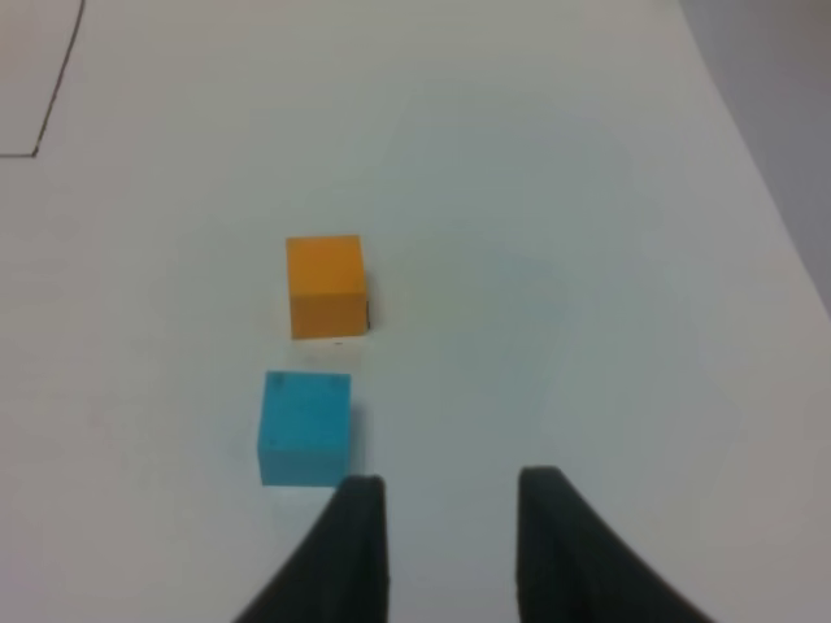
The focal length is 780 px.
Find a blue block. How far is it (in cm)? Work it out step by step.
Pixel: (304, 425)
Edges: (302, 485), (306, 373)
Size in pixels = sqrt((306 - 302)**2 + (485 - 373)**2) = 112 px
Real size ~ 5.3 cm
Distance from the camera = focal length * real size / size in pixels = 780 * 5.3 / 112 = 36.9 cm
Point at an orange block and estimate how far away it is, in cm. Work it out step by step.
Pixel: (327, 279)
Edges: (324, 238), (330, 336)
Size in pixels = sqrt((330 - 324)**2 + (336 - 238)**2) = 98 px
Real size ~ 5.4 cm
Distance from the camera = focal length * real size / size in pixels = 780 * 5.4 / 98 = 43.0 cm
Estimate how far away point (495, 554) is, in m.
0.360
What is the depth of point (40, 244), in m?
0.458
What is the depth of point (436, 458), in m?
0.389
